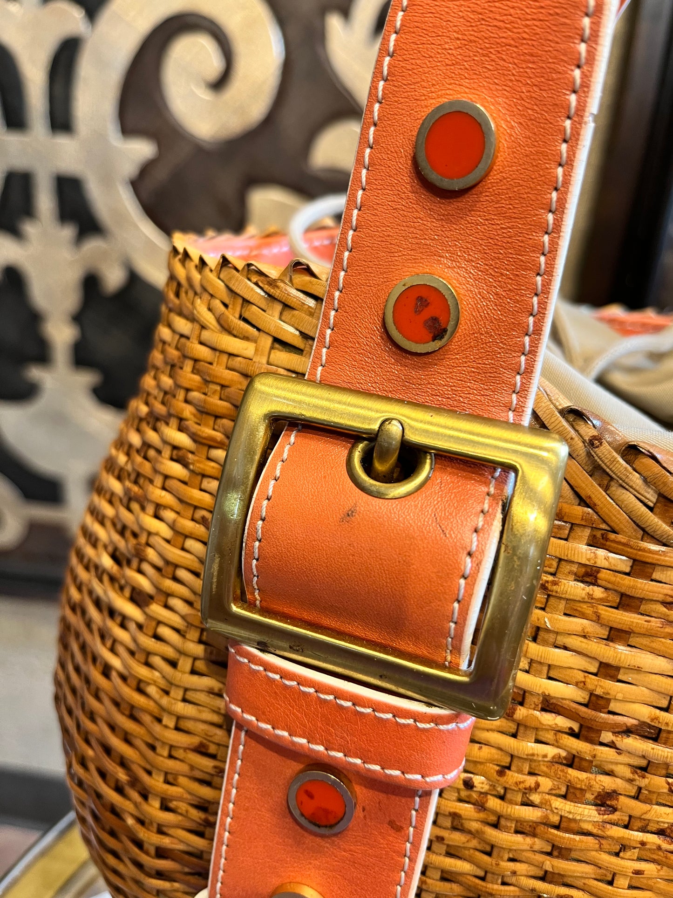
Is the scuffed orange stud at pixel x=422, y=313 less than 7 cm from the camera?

No

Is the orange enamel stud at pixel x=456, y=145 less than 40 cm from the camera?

Yes

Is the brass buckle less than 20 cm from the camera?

Yes

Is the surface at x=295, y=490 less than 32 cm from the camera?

Yes

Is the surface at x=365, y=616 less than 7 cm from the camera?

No

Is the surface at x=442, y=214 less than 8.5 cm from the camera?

No

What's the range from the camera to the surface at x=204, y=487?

I'd estimate 18.3 cm.

